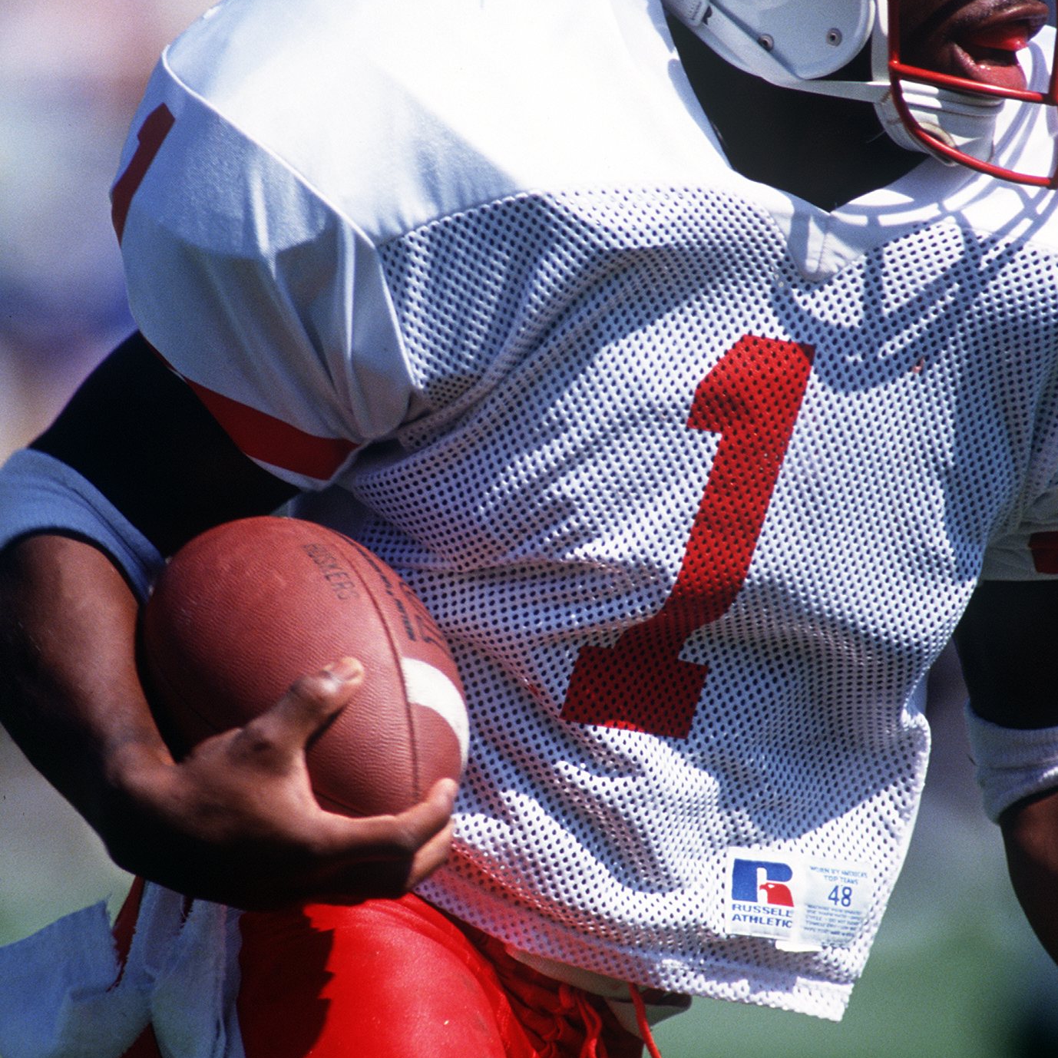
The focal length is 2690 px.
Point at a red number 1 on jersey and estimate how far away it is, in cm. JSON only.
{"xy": [710, 550], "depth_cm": 140.2}
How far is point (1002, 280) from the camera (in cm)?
143.4
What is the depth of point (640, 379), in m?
1.385
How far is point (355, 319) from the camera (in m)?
1.352
